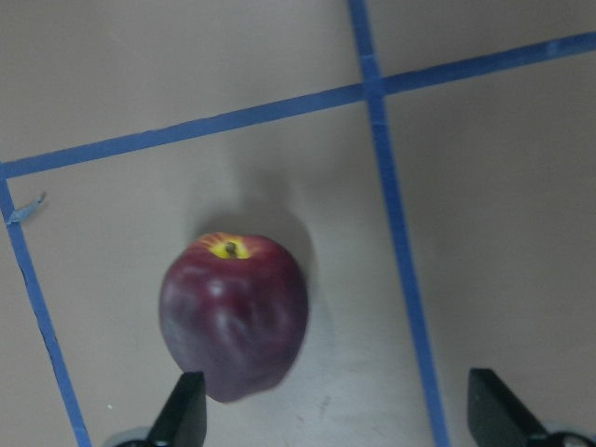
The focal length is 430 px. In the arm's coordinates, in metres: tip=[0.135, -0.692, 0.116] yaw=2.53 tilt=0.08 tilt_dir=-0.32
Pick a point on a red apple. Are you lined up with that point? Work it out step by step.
Red apple: at (235, 302)
Where the gripper would land: (334, 294)
Error right in the picture ≈ -0.047 m
Error up in the picture ≈ 0.015 m
Picture right, in the arm's axes = (cos(yaw), sin(yaw)) = (cos(2.53), sin(2.53)) = (-0.819, 0.574)
Picture up, in the arm's axes = (-sin(yaw), cos(yaw)) = (-0.574, -0.819)
Move = error right × picture right + error up × picture up = -0.047 × (-0.819, 0.574) + 0.015 × (-0.574, -0.819) = (0.030, -0.039) m
Target = tip + move = (0.135, -0.692) + (0.030, -0.039) = (0.165, -0.731) m
Length of the move = √(0.030² + (-0.039)²) = 0.049 m
Lined up (within 0.02 m)? 0.049 ≥ 0.02, so no
